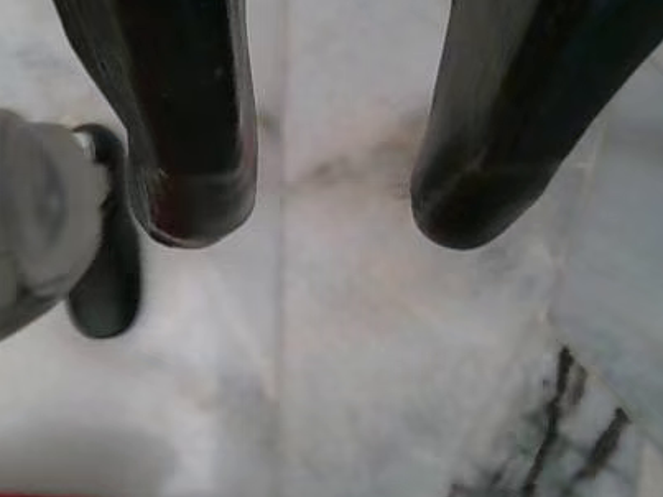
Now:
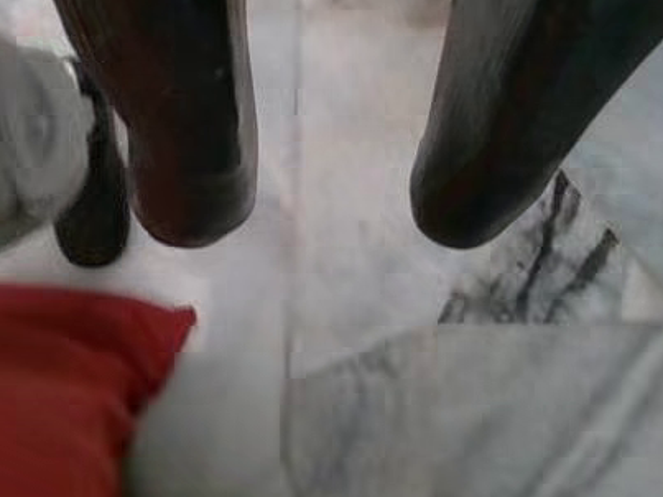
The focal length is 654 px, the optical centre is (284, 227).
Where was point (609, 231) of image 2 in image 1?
[619, 409]
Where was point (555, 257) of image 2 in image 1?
[562, 441]
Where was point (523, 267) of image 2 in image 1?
[528, 454]
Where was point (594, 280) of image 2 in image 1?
[606, 466]
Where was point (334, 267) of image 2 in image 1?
[323, 461]
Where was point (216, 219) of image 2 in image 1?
on the gripper
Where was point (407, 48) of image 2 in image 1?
[393, 221]
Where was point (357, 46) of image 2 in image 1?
[343, 223]
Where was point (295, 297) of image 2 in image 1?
[281, 496]
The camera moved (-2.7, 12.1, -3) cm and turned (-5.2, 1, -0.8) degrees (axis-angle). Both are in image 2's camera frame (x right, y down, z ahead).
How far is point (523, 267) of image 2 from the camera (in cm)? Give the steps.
Same point in image 1: (528, 454)
Lens distortion: small
With the camera's turn undone = (528, 454) rotated by (5.2, -1, 0.8) degrees = (506, 391)
Shift in y = 391 − 267 = 124 px
Pixels from centre = 391 − 227 = 164 px
Depth = (focal length × move down − pixels from centre × move ahead) / shift = (654 × 12.1 − 164 × (-3)) / 124 = (7913.4 − (-492)) / 124 = 8405.4 / 124 = 67.8 cm
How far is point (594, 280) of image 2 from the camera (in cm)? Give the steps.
Same point in image 1: (606, 466)
Lens distortion: small
With the camera's turn undone = (606, 466) rotated by (5.2, -1, 0.8) degrees = (580, 403)
Shift in y = 403 − 280 = 123 px
Pixels from centre = 403 − 227 = 176 px
Depth = (focal length × move down − pixels from centre × move ahead) / shift = (654 × 12.1 − 176 × (-3)) / 123 = (7913.4 − (-528)) / 123 = 8441.4 / 123 = 68.6 cm
